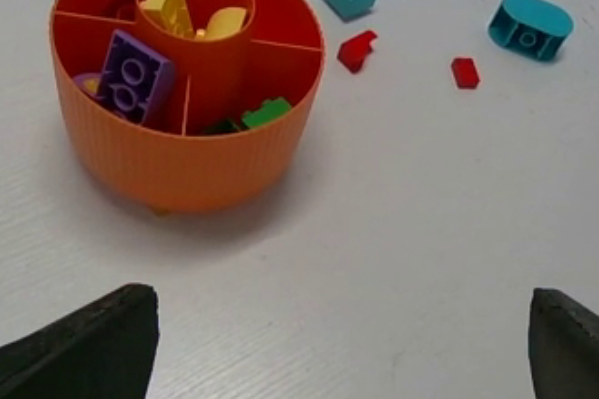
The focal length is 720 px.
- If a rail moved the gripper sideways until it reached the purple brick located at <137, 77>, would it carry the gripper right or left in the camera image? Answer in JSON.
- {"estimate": "left"}
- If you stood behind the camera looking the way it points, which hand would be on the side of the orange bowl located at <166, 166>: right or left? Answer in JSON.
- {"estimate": "left"}
